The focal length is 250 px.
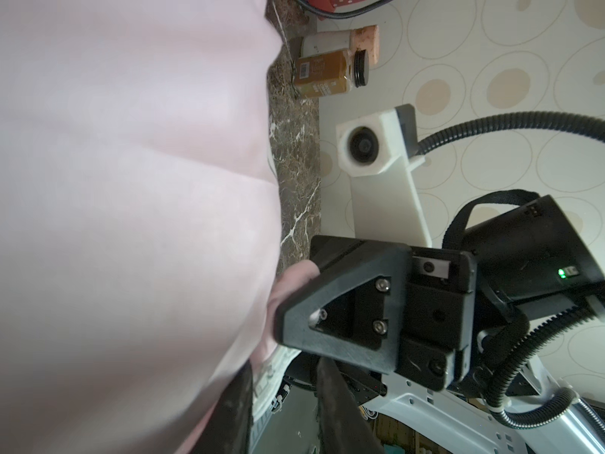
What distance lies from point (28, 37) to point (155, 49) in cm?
1.7

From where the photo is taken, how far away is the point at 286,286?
12.2 cm

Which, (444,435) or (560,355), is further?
(560,355)

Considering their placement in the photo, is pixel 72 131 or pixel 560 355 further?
pixel 560 355

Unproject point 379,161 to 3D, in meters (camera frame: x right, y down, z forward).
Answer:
(0.045, -0.036, 0.153)

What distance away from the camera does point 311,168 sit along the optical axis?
0.504 meters

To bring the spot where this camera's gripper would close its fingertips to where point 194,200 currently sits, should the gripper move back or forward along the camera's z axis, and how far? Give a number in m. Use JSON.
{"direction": "back", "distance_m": 0.044}

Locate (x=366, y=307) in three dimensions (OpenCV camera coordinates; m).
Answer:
(0.036, 0.044, 0.150)

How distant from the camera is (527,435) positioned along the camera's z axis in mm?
291

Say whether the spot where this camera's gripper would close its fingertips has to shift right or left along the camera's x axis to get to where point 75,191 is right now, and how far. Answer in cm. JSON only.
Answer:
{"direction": "left", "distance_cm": 3.1}

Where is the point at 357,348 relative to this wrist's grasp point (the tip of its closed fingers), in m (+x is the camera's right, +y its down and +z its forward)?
(0.035, 0.009, 0.039)

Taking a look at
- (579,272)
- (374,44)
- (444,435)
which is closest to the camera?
(579,272)

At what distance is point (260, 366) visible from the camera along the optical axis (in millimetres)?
110

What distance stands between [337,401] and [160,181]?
0.069m

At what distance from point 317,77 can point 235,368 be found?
1.259 ft

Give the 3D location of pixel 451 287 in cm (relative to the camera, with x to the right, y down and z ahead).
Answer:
(8.3, 3.2, 15.0)

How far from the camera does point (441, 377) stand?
13.8 centimetres

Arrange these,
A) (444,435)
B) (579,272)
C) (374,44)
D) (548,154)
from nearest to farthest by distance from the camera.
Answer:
(579,272) → (444,435) → (374,44) → (548,154)

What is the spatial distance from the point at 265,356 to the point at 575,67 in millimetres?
627

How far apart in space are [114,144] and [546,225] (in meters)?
0.231

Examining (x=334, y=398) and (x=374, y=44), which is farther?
(x=374, y=44)

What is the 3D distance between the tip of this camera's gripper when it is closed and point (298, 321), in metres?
0.022

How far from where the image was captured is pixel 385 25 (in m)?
0.508

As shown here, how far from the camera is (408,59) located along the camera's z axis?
1.667 feet

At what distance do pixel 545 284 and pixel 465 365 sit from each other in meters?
0.083

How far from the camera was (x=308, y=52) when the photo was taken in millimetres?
407

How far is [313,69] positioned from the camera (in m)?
0.374
